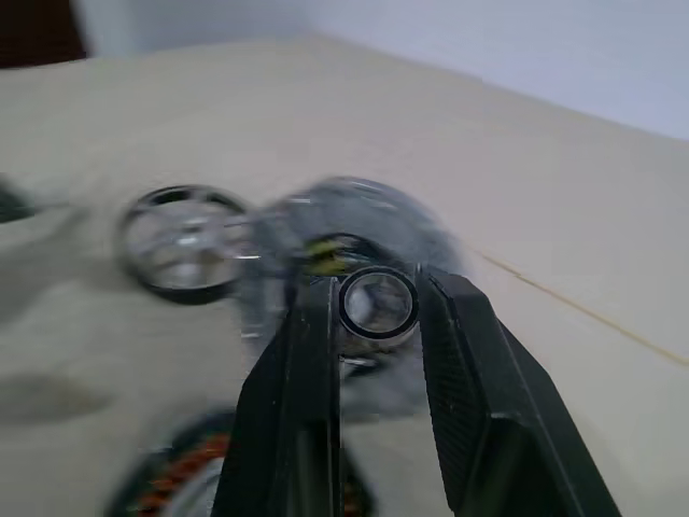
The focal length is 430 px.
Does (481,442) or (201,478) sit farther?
(201,478)

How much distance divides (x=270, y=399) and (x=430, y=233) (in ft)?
0.244

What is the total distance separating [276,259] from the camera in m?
0.135

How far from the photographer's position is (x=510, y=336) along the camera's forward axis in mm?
72

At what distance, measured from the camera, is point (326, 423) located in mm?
60

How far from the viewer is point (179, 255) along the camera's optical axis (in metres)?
0.264

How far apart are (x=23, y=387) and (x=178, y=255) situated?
0.103m

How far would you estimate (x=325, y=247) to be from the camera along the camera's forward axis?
13.1cm

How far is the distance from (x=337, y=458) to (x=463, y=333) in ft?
0.091

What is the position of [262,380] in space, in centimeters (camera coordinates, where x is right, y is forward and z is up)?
(-1.3, 6.8, -2.0)

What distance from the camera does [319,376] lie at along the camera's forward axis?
0.216 feet

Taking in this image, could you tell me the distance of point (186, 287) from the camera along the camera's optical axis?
0.809ft

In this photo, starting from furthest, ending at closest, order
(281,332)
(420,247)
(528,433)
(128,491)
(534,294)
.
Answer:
(534,294)
(128,491)
(420,247)
(281,332)
(528,433)

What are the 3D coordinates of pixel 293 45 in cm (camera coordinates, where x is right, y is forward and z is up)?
(-9.6, 84.9, 42.5)

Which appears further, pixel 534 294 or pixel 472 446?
pixel 534 294

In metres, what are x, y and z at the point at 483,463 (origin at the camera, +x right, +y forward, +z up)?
(0.021, 0.063, -0.031)

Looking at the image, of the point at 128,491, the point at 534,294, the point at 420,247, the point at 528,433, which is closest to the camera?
the point at 528,433

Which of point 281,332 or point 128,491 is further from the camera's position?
point 128,491

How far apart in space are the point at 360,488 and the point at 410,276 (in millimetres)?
80

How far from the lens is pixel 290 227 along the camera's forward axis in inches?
5.28

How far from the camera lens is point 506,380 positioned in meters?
0.063

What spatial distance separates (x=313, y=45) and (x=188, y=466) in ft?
2.830
